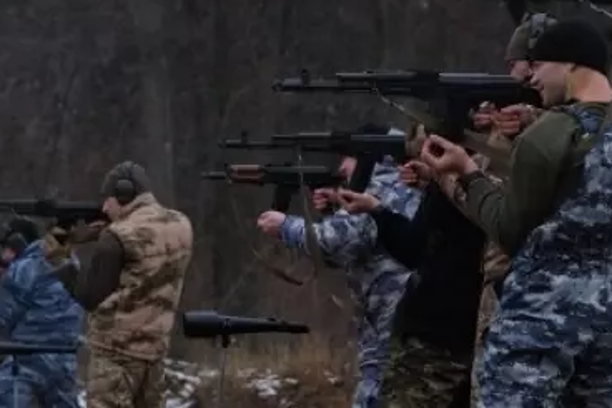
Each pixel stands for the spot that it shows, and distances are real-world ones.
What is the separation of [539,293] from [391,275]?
5.30 metres

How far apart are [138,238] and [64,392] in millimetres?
4641

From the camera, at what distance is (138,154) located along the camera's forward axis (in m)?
62.0

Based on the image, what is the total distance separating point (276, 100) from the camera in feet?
184

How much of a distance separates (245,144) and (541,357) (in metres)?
8.58

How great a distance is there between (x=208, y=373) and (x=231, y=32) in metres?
18.1

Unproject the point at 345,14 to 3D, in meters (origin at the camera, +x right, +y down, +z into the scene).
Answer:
(0.63, -3.06, 56.20)

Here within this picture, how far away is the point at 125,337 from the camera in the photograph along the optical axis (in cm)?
1912

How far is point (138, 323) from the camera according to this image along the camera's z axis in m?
19.2

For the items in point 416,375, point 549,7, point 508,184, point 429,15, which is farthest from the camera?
point 429,15

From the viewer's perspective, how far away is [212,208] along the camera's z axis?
57.0 m

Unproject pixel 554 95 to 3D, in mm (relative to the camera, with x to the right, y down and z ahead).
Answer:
(851, -370, 11927)

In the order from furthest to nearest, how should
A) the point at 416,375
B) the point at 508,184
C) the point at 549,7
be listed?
the point at 549,7 → the point at 416,375 → the point at 508,184

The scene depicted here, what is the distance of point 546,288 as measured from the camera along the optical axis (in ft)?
38.0

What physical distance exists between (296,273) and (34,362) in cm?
2631

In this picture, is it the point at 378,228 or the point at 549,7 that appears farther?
the point at 549,7

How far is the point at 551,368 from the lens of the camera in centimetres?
1155

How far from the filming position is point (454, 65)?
5153 cm

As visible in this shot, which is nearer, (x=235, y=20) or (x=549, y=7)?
(x=549, y=7)

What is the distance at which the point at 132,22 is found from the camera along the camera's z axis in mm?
55995

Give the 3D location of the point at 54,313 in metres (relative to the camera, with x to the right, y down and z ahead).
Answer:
(-1.71, 0.74, 23.56)

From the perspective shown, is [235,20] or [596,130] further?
[235,20]

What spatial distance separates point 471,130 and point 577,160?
185 cm
